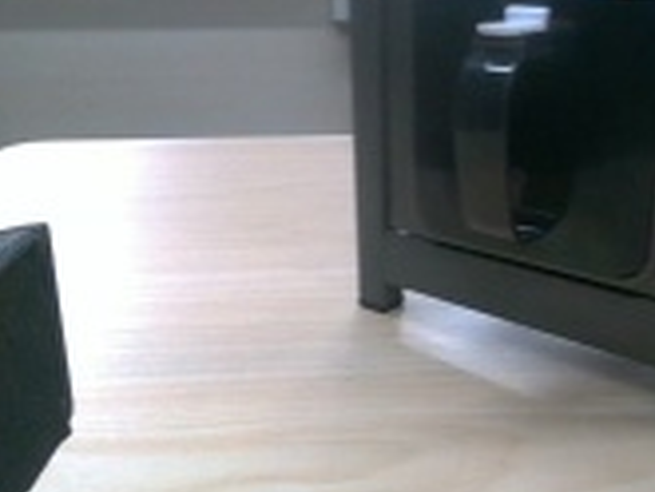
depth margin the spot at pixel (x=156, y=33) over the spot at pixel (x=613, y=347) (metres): 1.37
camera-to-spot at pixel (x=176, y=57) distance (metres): 1.62
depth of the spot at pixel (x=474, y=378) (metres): 0.25
